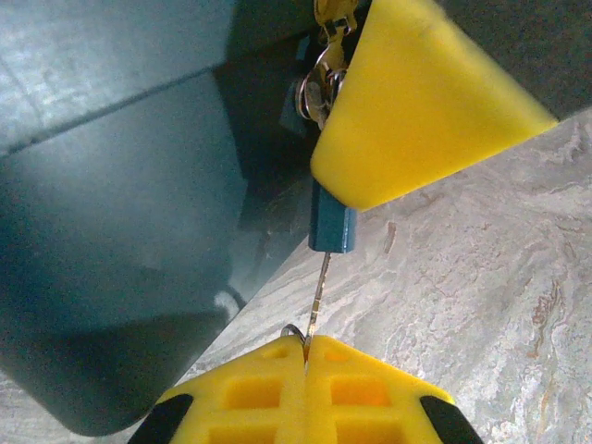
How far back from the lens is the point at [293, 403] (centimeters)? Its depth is about 6.2 cm.
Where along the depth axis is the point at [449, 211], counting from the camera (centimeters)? The point at [449, 211] sits about 25.7 cm away.
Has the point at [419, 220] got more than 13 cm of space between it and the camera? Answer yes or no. yes
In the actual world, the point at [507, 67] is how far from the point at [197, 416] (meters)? approx 0.071 m
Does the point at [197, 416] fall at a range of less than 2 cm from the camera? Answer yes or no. no
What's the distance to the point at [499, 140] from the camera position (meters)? It's 0.056 m away.
